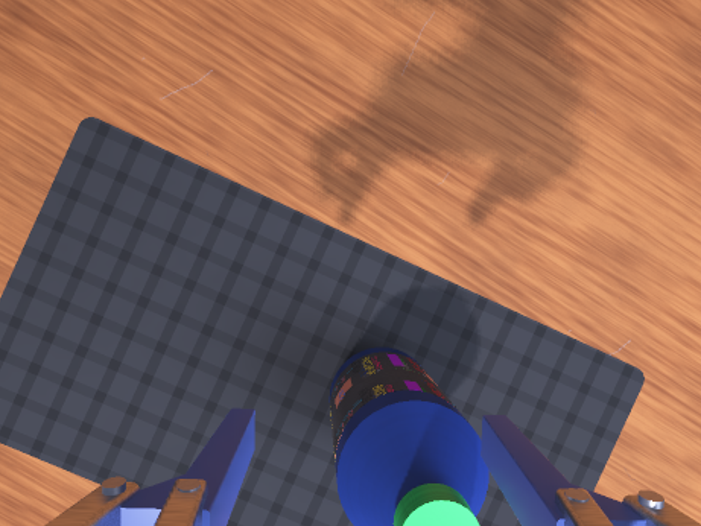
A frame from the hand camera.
At what distance from the camera does the bottle at (x=405, y=455) appear? Answer in a sentence.
The depth at the bottle at (x=405, y=455) is 21.4 cm.

Give me the range from the camera to pixel (x=383, y=230). Answer in a sentence.
Relative to the camera, pixel (x=383, y=230) sits at a depth of 34.8 cm.

Estimate how far from the lens pixel (x=69, y=253) is. Answer in a sentence.
Relative to the camera, pixel (x=69, y=253) sits at a depth of 33.4 cm.

Pixel (x=41, y=412) — depth? Answer in a sentence.
The photo places pixel (x=41, y=412) at a depth of 33.7 cm.

I want to know how far pixel (x=271, y=446) is from the camera. Answer in a sentence.
From where the picture was taken, pixel (x=271, y=446) is about 34.9 cm away.

